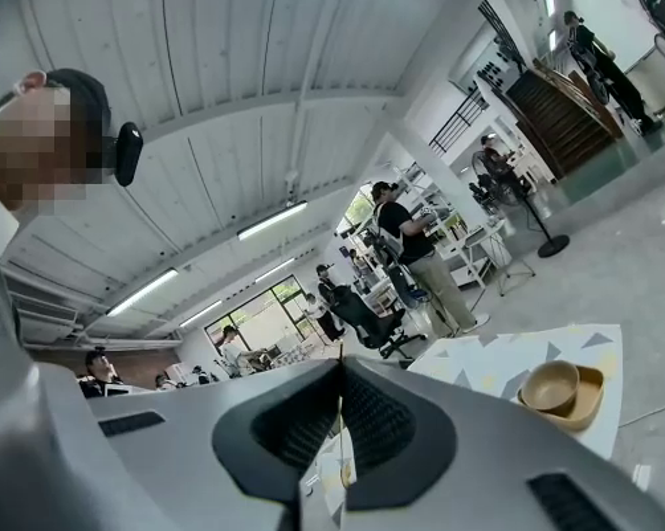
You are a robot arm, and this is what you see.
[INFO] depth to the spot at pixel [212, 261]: 356.2 centimeters
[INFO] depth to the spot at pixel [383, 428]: 7.6 centimeters
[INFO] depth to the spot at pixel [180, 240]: 250.9 centimeters
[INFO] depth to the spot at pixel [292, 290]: 463.3 centimeters
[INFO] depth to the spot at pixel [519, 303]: 142.5 centimeters
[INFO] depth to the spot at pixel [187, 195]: 197.7 centimeters
